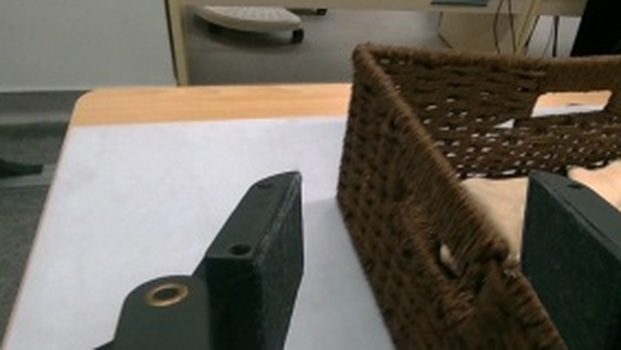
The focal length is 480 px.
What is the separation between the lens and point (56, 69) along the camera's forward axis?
1.425 m

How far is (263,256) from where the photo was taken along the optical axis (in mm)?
74

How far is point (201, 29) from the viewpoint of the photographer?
2034 mm

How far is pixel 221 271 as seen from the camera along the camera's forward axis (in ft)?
0.239

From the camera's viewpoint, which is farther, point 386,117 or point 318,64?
point 318,64

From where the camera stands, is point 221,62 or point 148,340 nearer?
point 148,340

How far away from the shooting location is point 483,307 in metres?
0.177

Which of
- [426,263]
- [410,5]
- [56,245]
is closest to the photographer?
[426,263]

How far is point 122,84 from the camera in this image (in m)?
1.495

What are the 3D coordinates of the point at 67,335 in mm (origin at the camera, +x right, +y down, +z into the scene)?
(-129, 86, 269)

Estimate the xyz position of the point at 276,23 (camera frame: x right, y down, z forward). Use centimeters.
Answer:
(-12.8, -59.6, 191.0)

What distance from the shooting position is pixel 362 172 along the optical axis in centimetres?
30.4

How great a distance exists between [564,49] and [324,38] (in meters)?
0.972

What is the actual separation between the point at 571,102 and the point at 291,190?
1.296 ft

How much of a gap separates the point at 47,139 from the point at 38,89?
0.549 ft

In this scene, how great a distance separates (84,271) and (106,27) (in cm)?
123.9

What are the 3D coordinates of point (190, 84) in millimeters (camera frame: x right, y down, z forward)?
(-402, -307, 1687)

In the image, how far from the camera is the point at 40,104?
4.853 ft

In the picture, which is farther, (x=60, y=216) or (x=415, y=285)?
(x=60, y=216)

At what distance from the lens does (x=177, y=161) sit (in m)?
0.391

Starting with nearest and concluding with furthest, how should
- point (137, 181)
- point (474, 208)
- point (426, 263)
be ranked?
point (474, 208) → point (426, 263) → point (137, 181)

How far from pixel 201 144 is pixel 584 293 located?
1.194 feet

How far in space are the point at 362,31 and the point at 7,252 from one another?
159.6 cm
